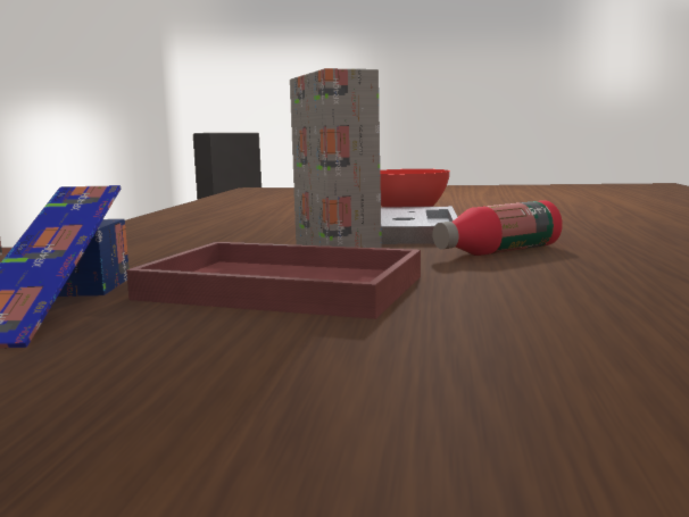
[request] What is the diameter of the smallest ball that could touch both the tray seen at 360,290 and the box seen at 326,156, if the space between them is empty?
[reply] 0.021 metres
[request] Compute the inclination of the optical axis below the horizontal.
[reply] 11°
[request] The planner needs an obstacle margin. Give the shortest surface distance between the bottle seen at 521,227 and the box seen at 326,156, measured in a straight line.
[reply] 0.060 metres
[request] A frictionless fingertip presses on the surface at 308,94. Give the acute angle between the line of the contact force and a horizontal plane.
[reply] 0°
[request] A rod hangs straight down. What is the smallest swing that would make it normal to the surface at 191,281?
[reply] 90°
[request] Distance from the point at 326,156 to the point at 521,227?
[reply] 0.238 metres
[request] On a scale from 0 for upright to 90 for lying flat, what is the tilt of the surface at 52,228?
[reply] 67°
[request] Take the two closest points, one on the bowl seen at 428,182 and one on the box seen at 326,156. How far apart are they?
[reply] 0.236 metres
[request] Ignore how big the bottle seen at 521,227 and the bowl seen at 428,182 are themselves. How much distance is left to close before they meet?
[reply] 0.259 metres
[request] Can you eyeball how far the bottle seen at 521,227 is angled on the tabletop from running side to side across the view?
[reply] 29°
